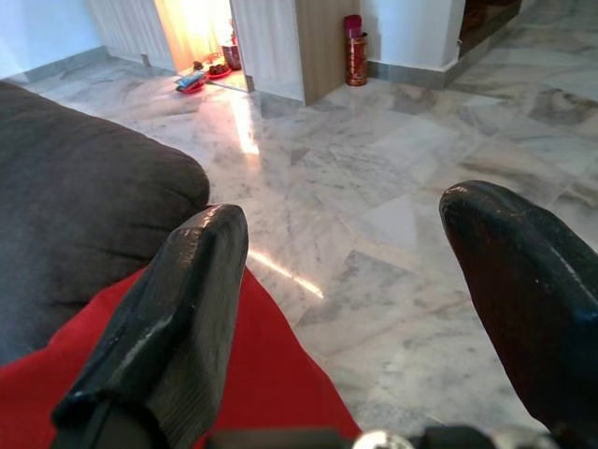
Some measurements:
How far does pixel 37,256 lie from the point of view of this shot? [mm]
327 mm, roughly.
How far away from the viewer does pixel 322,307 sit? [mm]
About 870 mm.
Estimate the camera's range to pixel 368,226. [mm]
About 1050 mm.
